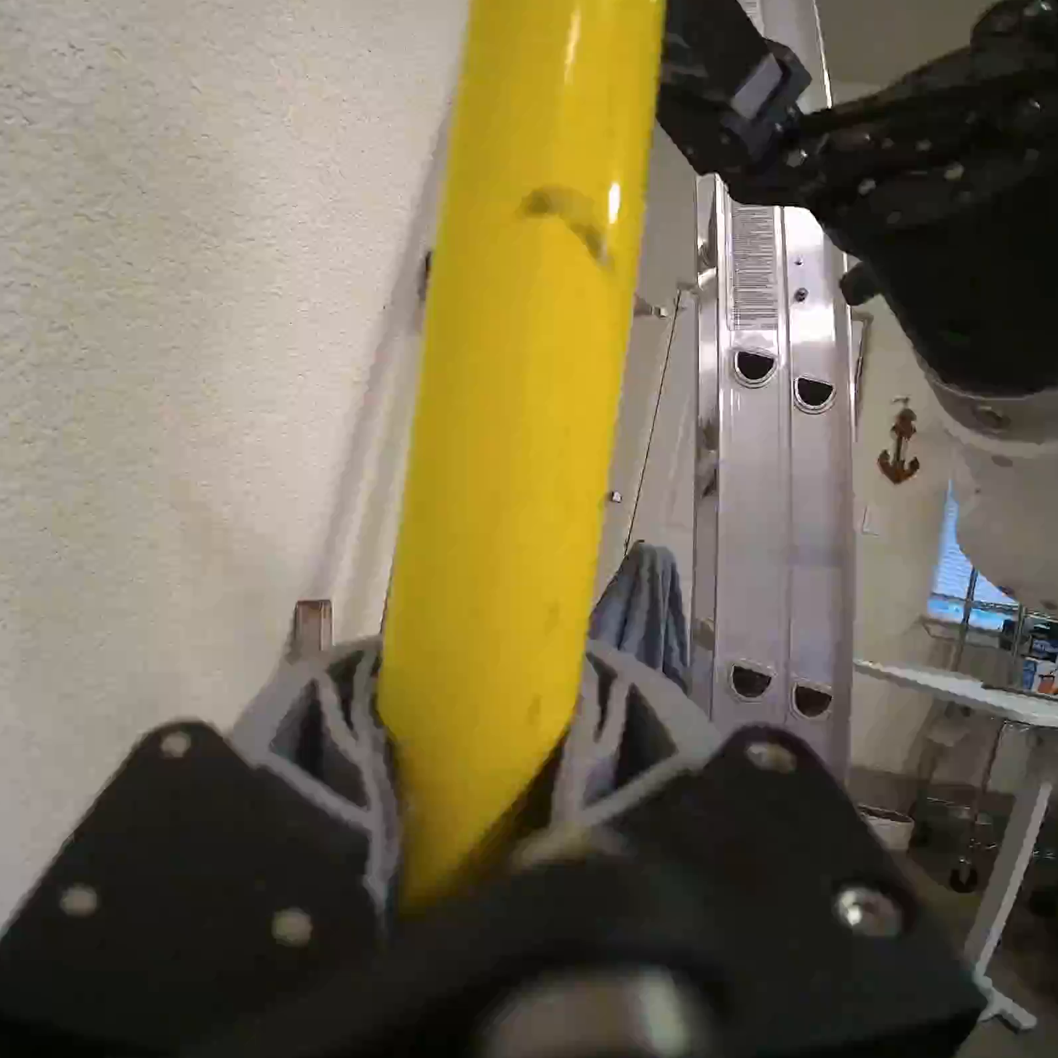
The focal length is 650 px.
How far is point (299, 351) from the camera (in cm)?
37.6
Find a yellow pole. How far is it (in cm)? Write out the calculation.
Pixel: (529, 307)
Edge pixels: (426, 330), (624, 356)
Apparent size = sqrt((624 - 426)^2 + (356 - 330)^2) = 200 px
Actual size: about 2.7 cm
Distance from the camera = focal length * actual size / apparent size = 650 * 2.7 / 200 = 8.8 cm
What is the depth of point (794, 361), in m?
0.64
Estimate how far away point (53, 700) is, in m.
0.24
